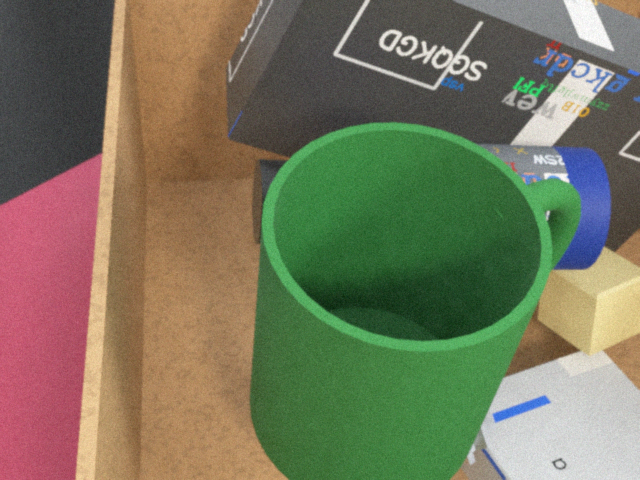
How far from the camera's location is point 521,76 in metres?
0.36

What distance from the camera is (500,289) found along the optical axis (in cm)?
30.6

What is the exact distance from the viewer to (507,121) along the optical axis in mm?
381

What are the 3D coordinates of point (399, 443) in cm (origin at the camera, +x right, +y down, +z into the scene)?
(2.3, 5.8, 28.3)

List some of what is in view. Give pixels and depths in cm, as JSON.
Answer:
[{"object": "mug", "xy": [396, 273], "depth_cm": 34.5}]

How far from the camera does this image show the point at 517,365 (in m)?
0.44

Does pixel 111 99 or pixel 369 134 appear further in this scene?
pixel 111 99

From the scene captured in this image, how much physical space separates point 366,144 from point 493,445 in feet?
0.46

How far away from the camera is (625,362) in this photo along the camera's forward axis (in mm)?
442

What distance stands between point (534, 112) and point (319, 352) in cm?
16.5

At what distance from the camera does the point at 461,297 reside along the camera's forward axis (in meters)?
0.33

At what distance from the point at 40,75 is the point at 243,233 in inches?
64.66

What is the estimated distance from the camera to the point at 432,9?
1.115 feet

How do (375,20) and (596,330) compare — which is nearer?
(375,20)

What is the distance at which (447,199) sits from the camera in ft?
1.01

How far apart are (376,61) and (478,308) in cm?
9.6

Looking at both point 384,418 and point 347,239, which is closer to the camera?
point 384,418

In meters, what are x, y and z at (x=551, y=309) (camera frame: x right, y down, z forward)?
(0.097, 0.029, 0.416)
